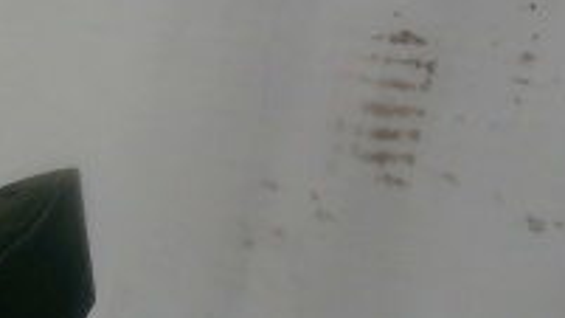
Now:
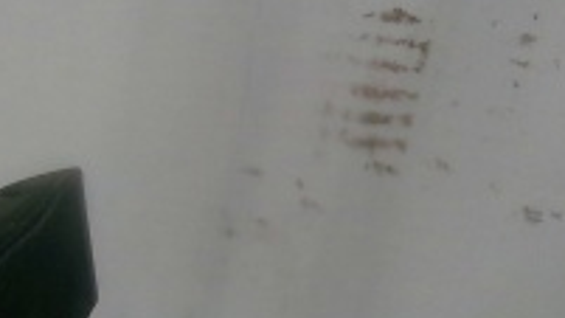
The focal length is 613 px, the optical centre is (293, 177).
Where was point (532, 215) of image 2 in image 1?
[536, 224]
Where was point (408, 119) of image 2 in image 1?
[417, 134]
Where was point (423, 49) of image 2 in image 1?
[429, 68]
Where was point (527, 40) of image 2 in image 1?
[527, 59]
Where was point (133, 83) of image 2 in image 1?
[157, 102]
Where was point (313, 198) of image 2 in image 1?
[327, 209]
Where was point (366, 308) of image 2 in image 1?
[378, 314]
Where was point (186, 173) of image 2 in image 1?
[207, 186]
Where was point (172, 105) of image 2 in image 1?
[194, 123]
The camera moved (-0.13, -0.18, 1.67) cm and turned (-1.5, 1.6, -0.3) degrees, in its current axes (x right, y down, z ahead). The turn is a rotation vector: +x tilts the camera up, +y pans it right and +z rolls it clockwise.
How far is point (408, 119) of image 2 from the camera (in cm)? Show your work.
Same point in image 1: (417, 134)
Lens distortion: small
With the camera's turn undone = (417, 134) rotated by (1.5, -1.6, 0.3) degrees = (400, 119)
Shift in x = 400 - 408 = -8 px, too small to triangulate
Depth ≈ 27.0 cm
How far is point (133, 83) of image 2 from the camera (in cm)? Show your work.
Same point in image 1: (157, 102)
Lens distortion: small
With the camera's turn undone = (157, 102) rotated by (1.5, -1.6, 0.3) degrees = (139, 84)
Shift in x = 139 - 133 = 6 px, too small to triangulate
Depth ≈ 29.2 cm
